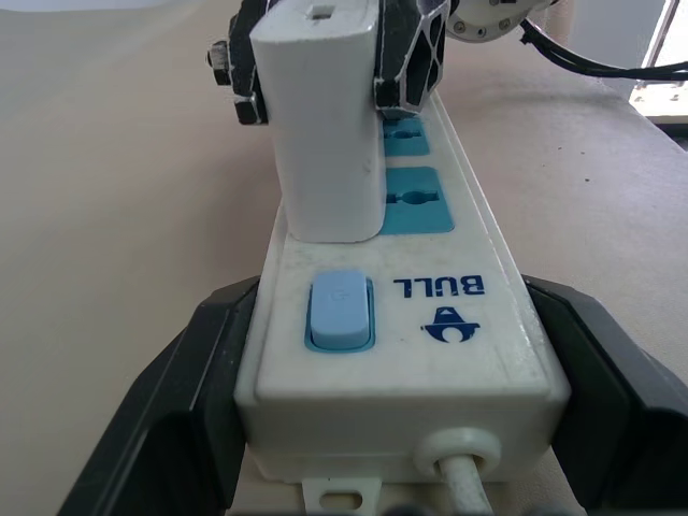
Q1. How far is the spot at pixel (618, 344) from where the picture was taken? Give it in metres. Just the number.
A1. 0.067

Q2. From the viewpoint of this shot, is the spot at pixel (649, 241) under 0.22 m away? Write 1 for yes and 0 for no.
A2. 1

